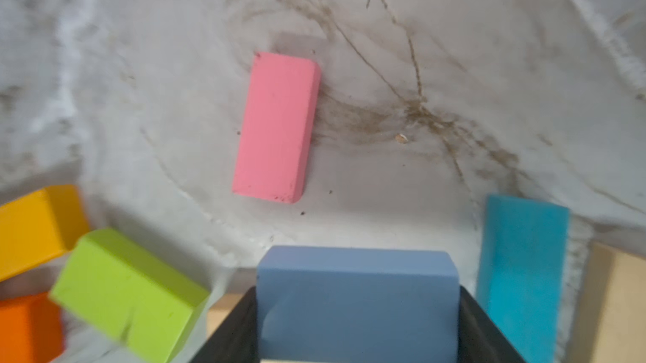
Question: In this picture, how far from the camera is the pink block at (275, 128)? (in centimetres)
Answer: 12.6

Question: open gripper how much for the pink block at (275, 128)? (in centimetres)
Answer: 3.1

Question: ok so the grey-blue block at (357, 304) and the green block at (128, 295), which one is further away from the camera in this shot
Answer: green block

